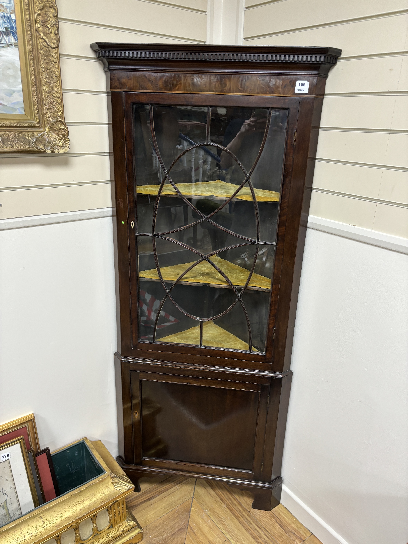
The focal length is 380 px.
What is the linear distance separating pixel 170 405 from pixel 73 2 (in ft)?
5.24

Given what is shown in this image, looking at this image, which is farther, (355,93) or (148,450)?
(148,450)

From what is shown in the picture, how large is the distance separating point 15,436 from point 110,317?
1.93 feet

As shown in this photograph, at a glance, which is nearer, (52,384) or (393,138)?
(393,138)

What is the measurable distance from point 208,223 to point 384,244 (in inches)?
24.2

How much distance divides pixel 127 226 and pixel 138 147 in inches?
11.7

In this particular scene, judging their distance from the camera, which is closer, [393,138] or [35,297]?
[393,138]

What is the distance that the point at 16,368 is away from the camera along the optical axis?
1504 mm

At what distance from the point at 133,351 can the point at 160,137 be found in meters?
0.88

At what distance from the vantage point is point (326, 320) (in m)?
1.50

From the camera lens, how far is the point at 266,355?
1572 mm

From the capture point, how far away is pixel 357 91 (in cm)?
126

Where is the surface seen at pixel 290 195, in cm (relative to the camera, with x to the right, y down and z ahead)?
(31, -27, 137)

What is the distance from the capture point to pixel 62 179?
144 centimetres

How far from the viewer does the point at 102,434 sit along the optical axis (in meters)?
1.85

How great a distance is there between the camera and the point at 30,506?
1.51 meters

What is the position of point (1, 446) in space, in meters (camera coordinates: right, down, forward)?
(-0.77, 0.66, 1.45)

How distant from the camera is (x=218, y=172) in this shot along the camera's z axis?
1395mm

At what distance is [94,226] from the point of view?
157 cm

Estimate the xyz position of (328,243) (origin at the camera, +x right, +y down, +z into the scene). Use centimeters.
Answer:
(47, -11, 144)

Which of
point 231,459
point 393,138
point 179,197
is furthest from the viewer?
point 231,459

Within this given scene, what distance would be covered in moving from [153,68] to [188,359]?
1.11 metres

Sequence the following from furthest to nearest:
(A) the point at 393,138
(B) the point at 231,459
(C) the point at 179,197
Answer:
(B) the point at 231,459
(C) the point at 179,197
(A) the point at 393,138
